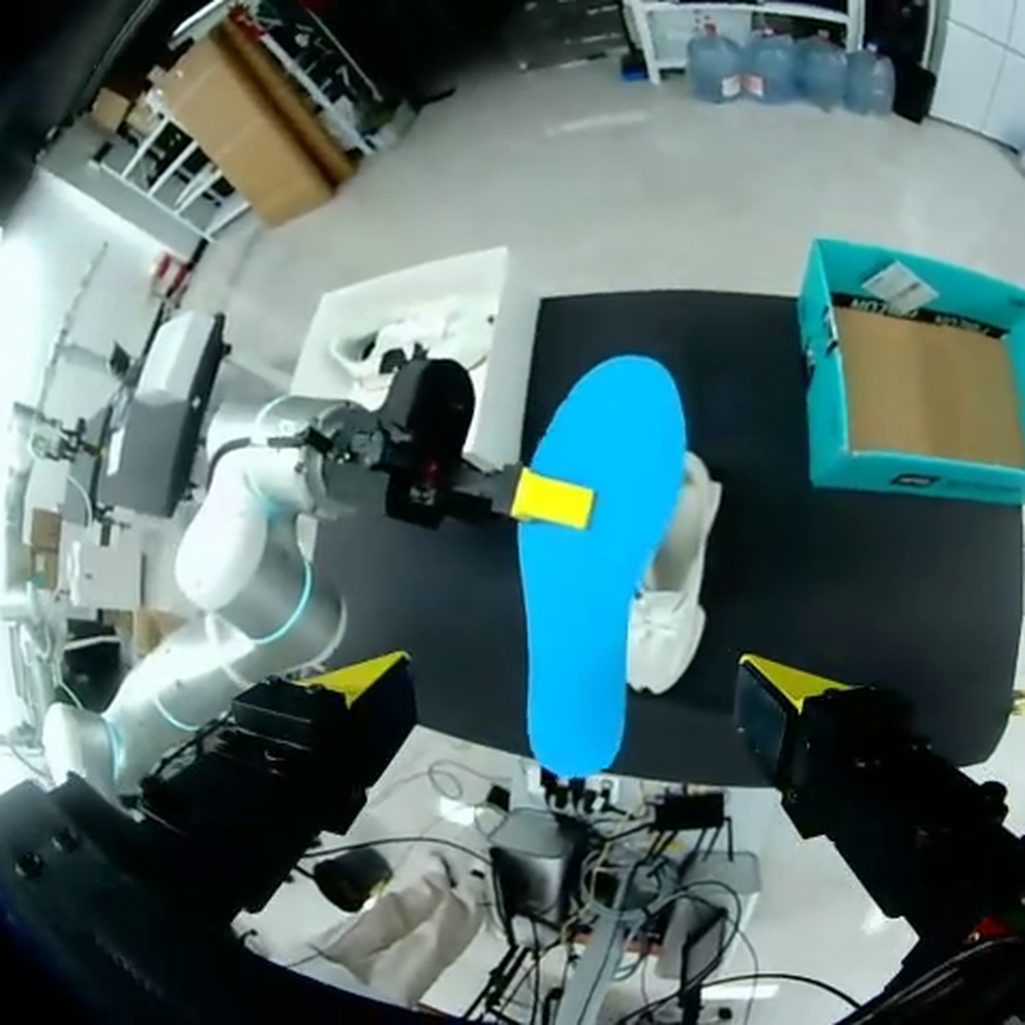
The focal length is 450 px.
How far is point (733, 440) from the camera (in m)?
0.577
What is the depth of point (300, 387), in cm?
64.1
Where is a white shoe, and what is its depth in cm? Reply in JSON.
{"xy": [667, 613], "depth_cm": 47.0}
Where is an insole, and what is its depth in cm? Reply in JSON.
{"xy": [613, 438], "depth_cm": 23.3}
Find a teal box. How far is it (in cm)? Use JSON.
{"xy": [962, 479], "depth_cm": 39.1}
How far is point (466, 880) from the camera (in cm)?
125.3
